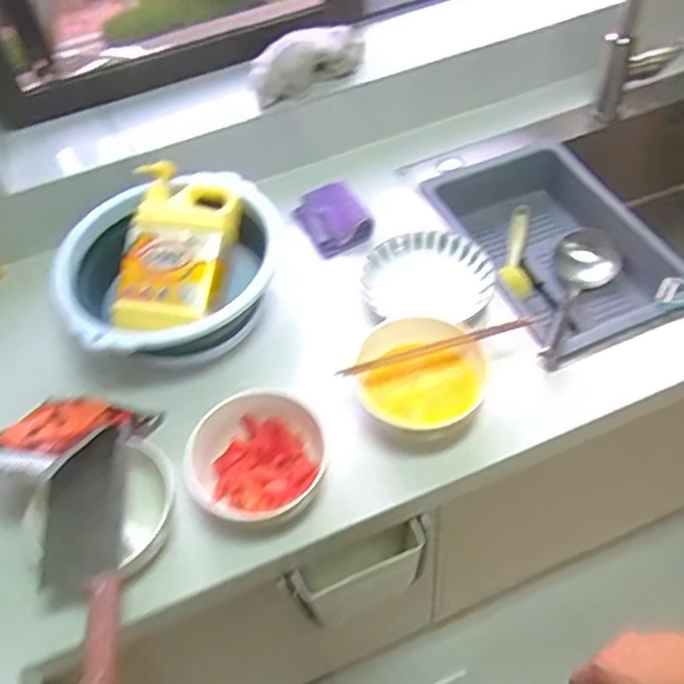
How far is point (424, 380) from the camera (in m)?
0.758
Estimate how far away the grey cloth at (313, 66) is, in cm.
103.2
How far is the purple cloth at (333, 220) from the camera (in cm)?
101.8
